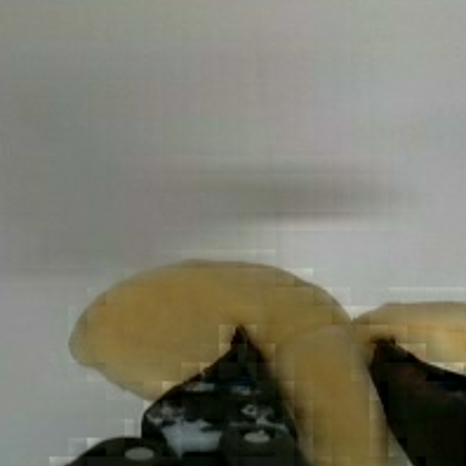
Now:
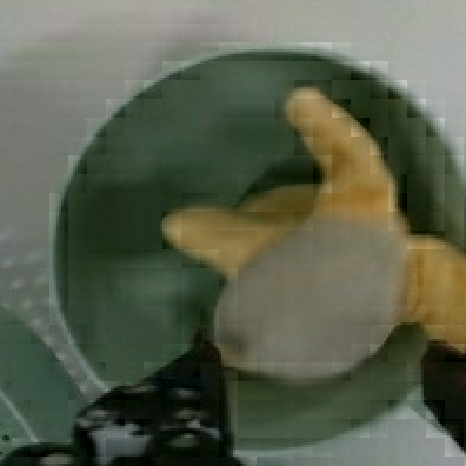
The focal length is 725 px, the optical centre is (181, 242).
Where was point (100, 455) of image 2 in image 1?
on the gripper
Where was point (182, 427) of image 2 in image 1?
on the gripper
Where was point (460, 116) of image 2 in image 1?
out of view
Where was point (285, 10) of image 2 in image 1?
out of view
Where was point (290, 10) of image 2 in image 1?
out of view
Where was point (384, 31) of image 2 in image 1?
out of view
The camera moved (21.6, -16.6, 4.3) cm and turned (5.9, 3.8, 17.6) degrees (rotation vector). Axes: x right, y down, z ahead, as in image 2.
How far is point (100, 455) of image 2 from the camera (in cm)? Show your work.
Match in image 1: it moves with the camera, so can't triangulate
Depth ≈ 11.3 cm
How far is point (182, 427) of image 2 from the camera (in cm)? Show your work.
Match in image 1: it moves with the camera, so can't triangulate
Depth ≈ 11.6 cm
